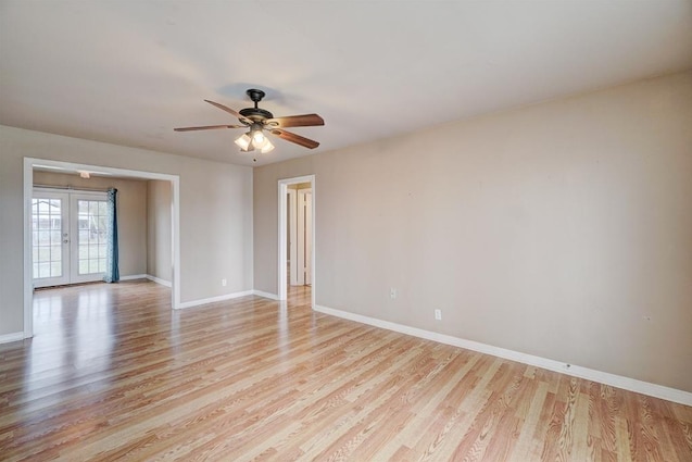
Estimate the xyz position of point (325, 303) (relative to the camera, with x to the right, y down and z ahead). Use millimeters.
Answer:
(-326, 1155, 4891)

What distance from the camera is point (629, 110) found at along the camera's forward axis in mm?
2526

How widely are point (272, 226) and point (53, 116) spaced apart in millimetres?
3200

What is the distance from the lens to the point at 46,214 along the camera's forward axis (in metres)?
6.58

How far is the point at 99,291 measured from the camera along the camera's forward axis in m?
6.32

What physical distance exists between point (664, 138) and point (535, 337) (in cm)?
196

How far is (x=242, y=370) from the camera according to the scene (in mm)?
2900

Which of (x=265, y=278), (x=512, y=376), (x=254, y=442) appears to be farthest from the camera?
(x=265, y=278)

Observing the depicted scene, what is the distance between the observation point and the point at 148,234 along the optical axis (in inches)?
310

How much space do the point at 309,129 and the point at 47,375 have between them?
3504 millimetres

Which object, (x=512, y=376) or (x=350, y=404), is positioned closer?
(x=350, y=404)

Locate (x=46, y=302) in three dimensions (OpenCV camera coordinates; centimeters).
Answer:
(-522, 125, 538)

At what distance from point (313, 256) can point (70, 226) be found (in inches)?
234

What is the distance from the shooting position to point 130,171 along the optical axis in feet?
15.0

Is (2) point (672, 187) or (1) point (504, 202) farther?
(1) point (504, 202)

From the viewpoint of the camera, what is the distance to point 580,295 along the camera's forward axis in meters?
2.75

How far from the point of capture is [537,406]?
91.7 inches

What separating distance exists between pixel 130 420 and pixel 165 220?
237 inches

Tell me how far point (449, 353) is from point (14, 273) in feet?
16.7

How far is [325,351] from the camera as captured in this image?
3.34m

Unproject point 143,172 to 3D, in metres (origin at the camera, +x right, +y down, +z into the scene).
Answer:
(-3.08, -0.89, 4.71)

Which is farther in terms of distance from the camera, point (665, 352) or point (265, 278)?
point (265, 278)

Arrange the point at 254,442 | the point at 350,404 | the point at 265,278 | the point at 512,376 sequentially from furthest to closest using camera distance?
the point at 265,278 > the point at 512,376 > the point at 350,404 > the point at 254,442
